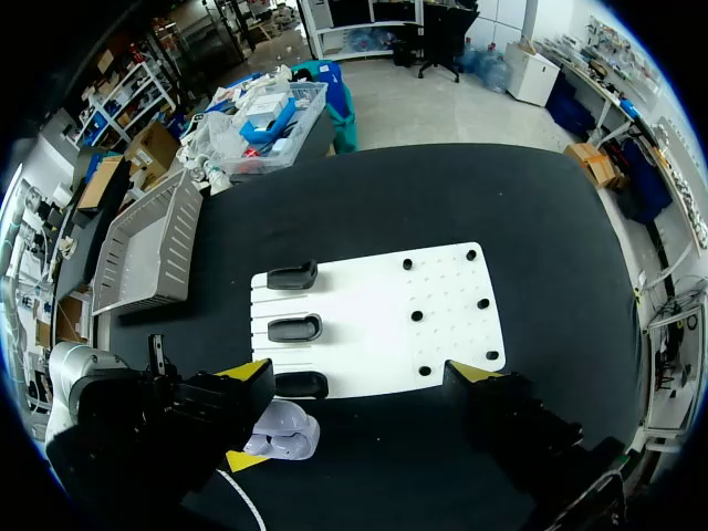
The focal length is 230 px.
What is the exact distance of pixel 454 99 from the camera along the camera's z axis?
1.500 m

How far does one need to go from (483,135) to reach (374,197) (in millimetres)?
1659

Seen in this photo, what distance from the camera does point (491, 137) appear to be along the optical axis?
1.308 meters

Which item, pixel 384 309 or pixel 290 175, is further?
pixel 290 175

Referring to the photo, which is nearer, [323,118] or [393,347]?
[393,347]

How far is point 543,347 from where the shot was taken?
8.68 inches

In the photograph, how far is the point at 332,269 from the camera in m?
0.279

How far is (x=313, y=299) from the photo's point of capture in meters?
0.271

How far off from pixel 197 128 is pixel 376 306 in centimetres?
104.1

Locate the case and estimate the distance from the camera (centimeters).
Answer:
[283,433], 10.2 centimeters

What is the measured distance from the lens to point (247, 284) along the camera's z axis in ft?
0.977

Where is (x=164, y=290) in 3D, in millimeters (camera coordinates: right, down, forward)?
(-280, 18, 250)

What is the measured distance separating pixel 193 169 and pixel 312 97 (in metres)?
0.484

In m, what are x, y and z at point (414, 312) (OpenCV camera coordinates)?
(0.059, 0.037, 0.243)

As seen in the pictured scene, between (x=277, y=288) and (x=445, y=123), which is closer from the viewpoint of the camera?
(x=277, y=288)

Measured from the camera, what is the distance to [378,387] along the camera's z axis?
0.762ft

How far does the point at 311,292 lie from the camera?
27.4 cm

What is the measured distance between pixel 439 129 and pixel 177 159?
258.5 centimetres
